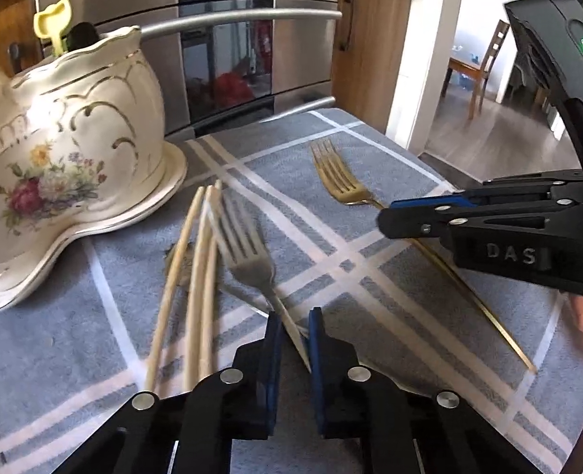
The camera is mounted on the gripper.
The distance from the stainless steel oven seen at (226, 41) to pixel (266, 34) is 9.1 centimeters.
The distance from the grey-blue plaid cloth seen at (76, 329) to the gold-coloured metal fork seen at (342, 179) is 20.3 centimeters.
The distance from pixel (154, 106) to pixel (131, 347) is 12.7 centimeters.
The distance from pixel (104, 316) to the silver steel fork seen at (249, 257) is 8.9 centimeters.
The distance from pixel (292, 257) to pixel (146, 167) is 9.8 centimeters.
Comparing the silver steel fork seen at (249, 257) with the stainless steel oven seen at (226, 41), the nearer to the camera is the silver steel fork.
